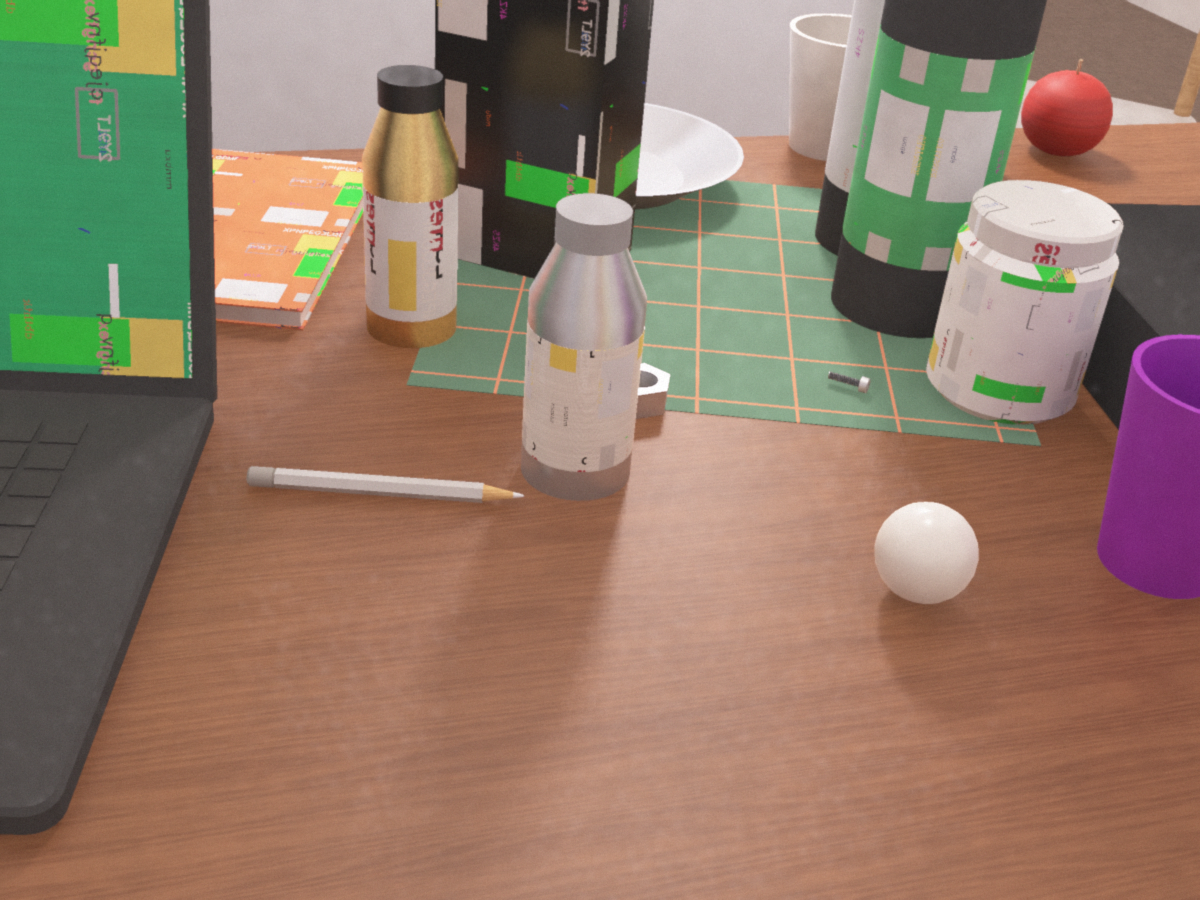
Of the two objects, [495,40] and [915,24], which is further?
[495,40]

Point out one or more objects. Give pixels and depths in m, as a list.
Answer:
- bottle (583, 354): 0.542 m
- jar (1024, 301): 0.617 m

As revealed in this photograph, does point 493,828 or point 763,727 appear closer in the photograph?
point 493,828

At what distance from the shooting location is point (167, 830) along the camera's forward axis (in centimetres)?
42.1

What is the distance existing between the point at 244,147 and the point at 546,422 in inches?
30.67

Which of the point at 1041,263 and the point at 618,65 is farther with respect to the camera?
the point at 618,65

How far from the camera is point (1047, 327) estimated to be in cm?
62.2

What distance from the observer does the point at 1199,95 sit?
3978 millimetres

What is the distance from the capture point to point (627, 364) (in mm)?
553

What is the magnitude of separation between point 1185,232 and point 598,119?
31.8 cm

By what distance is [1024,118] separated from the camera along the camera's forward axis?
96.1 cm

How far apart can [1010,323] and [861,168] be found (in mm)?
129

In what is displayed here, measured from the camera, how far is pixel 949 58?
64.4 cm

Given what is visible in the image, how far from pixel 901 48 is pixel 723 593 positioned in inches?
11.55

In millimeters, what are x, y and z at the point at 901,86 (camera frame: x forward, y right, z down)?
(663, 147, -177)

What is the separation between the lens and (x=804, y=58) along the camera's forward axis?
0.898 meters

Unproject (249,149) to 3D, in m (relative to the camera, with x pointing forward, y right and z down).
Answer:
(1.236, -0.318, -0.273)

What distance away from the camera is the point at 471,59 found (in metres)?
0.699
